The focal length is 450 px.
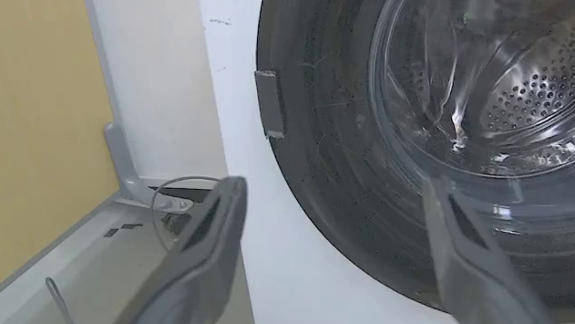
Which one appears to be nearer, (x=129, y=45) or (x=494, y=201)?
(x=494, y=201)

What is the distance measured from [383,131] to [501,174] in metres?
0.140

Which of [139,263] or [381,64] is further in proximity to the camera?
[139,263]

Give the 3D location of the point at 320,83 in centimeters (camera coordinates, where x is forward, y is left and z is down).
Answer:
(40.3, -3.0, -7.0)

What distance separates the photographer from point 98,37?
1.072 metres

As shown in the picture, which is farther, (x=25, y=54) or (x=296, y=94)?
(x=25, y=54)

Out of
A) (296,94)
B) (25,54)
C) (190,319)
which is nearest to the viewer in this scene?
(190,319)

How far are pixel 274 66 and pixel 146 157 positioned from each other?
2.966ft

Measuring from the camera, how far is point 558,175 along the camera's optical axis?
436 millimetres

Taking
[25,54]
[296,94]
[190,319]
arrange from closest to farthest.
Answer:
[190,319] < [296,94] < [25,54]

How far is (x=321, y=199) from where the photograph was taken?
1.455ft

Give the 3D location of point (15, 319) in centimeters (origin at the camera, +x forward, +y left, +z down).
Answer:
(93.2, 53.2, 31.0)

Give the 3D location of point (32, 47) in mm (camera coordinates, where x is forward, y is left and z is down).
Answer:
(916, 488, -221)

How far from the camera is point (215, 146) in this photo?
114.3 cm

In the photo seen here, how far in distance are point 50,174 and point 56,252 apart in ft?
0.592

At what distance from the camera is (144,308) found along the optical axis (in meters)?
0.077

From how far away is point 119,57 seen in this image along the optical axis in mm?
1100

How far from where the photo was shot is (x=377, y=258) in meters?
0.454

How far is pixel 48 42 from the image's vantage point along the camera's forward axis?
95.0cm

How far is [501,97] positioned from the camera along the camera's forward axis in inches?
16.95

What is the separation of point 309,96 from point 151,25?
29.51 inches

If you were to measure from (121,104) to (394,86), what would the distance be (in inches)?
35.08

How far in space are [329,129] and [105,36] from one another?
33.16 inches
